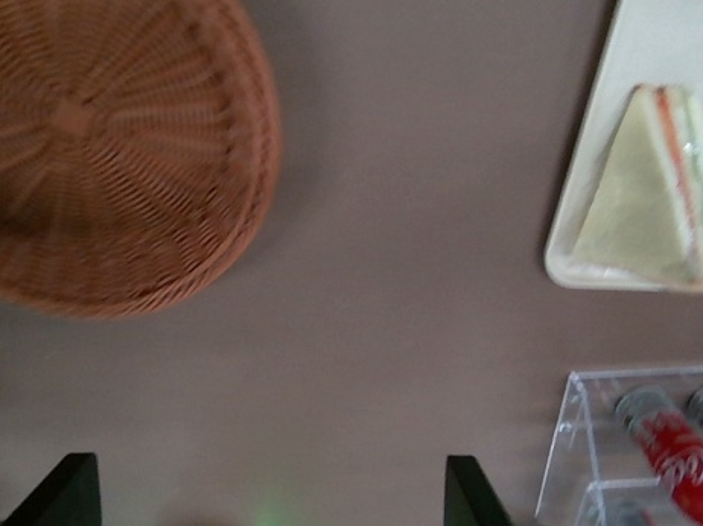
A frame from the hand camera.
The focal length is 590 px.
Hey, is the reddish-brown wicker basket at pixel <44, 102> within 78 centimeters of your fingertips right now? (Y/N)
Y
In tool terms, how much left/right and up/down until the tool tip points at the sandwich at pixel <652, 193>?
24.8 centimeters to the right, then 6.7 centimeters up
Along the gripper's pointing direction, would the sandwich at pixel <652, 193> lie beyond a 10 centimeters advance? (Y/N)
Y
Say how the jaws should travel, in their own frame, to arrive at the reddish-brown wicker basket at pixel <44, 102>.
18.1 centimeters to the left, then 13.1 centimeters up, then 27.8 centimeters forward
